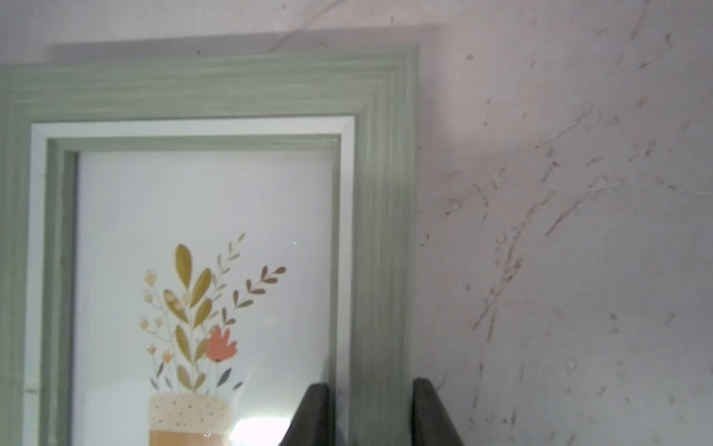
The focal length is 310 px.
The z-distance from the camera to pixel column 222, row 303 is 0.105 meters.
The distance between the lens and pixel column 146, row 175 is 0.110 meters.
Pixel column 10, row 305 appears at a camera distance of 0.111 meters.
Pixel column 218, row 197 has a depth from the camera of 0.103 meters.
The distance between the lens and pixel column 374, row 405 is 0.099 meters.
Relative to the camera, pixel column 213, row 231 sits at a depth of 0.104 meters.
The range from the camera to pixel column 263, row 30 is 0.109 meters.
